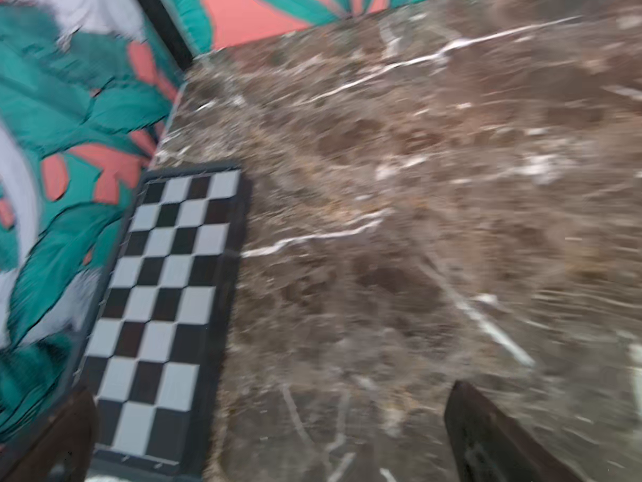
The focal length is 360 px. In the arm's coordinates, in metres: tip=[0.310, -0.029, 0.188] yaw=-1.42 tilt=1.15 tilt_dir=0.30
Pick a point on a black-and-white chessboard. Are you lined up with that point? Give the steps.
Black-and-white chessboard: at (157, 335)
Going straight down, the gripper lands at: (357, 455)
Error right in the picture ~ -0.139 m
Error up in the picture ~ 0.074 m
Picture right, in the arm's axes = (cos(yaw), sin(yaw)) = (cos(-1.42), sin(-1.42)) = (0.150, -0.989)
Picture up, in the arm's axes = (-sin(yaw), cos(yaw)) = (0.989, 0.150)
Move = error right * picture right + error up * picture up = -0.139 * (0.150, -0.989) + 0.074 * (0.989, 0.150) = (0.052, 0.149) m
Target = tip + move = (0.310, -0.029) + (0.052, 0.149) = (0.362, 0.120) m
Distance to move = sqrt(0.052**2 + 0.149**2) = 0.158 m
Lined up (within 0.02 m)? 0.158 >= 0.02, so no
